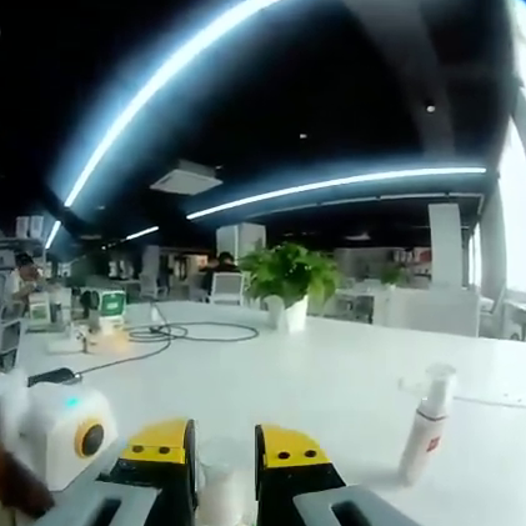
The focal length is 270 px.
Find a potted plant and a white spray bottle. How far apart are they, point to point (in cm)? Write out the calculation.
Potted plant: pixel (287, 272), depth ≈ 82.7 cm
White spray bottle: pixel (432, 412), depth ≈ 16.5 cm
Gap across the image ≈ 17.8 cm
Depth gap = 82.7 − 16.5 = 66.2 cm
Straight-line distance = √(gap across the image² + depth gap²) = √(17.8² + 66.2²) = 68.6 cm
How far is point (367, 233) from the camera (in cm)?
458.8
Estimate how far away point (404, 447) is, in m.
0.23
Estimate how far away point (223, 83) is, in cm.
184.6
